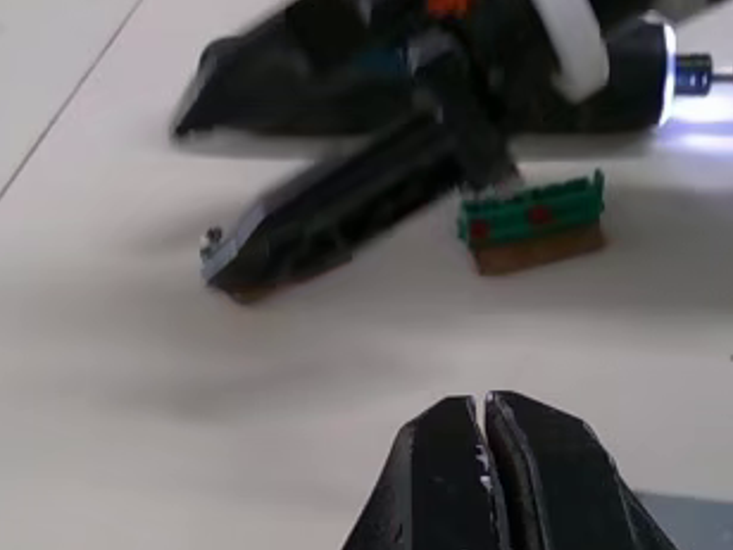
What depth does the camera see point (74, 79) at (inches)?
16.7 inches
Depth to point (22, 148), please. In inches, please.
15.4 inches
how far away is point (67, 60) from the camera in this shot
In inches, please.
17.2 inches
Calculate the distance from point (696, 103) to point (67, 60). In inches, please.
10.8 inches
